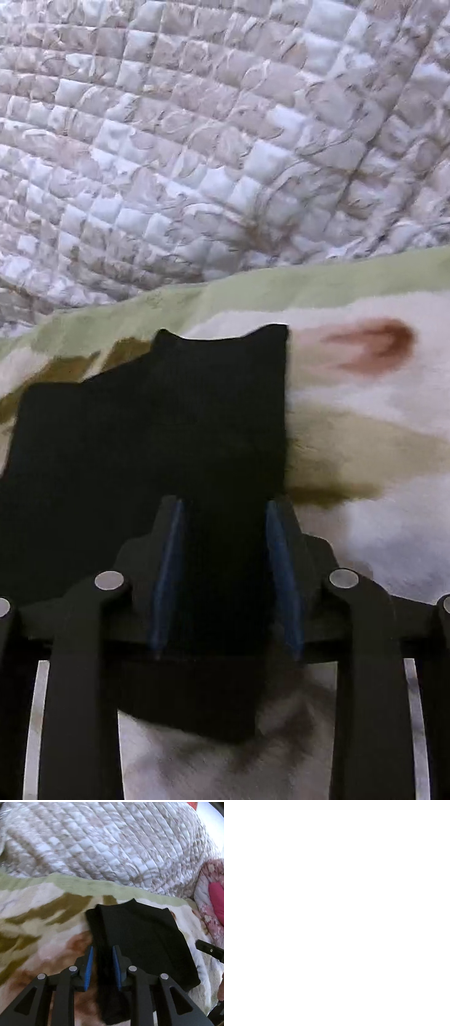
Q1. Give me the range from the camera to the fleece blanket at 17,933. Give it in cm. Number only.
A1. 11.2

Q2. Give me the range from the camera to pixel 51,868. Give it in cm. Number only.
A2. 24.7

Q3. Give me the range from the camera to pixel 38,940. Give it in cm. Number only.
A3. 13.5

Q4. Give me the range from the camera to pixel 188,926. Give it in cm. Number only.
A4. 29.9

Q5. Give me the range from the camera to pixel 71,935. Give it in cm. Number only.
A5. 16.6

